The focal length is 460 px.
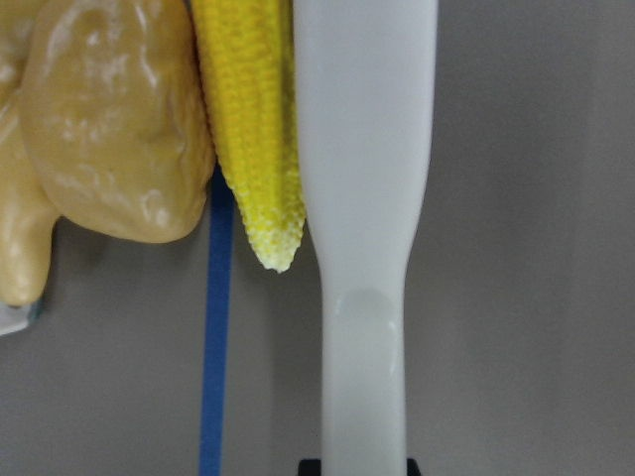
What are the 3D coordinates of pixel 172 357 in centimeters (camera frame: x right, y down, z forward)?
(-6.3, 5.2, 19.9)

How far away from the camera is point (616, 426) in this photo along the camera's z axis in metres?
0.189

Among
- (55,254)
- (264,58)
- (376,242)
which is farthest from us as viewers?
(55,254)

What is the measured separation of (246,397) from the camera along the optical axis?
198 mm

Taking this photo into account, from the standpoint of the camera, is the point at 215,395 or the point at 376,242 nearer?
the point at 376,242

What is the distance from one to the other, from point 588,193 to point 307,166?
0.123m

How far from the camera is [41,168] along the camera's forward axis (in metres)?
0.148

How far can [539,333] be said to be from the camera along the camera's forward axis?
0.613ft

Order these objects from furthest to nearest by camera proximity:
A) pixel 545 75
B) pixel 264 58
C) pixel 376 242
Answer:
pixel 545 75 → pixel 264 58 → pixel 376 242

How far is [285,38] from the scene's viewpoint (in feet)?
0.460

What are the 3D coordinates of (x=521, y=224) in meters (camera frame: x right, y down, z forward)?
(0.080, -0.005, 0.182)

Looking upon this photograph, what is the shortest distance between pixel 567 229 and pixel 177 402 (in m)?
0.178

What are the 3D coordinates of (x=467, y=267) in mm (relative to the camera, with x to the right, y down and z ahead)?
(60, 12, 186)

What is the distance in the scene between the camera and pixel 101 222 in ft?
0.514

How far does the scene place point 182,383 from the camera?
200 millimetres

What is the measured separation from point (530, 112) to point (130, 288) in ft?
0.584

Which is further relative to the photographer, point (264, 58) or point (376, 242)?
point (264, 58)

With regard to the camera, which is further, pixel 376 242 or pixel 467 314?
pixel 467 314

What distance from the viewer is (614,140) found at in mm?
176

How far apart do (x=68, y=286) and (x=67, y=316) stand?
1.4 cm

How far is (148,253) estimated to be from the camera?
0.638ft

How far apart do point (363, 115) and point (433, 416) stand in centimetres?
13.8

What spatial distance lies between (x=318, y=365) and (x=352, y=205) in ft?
0.329
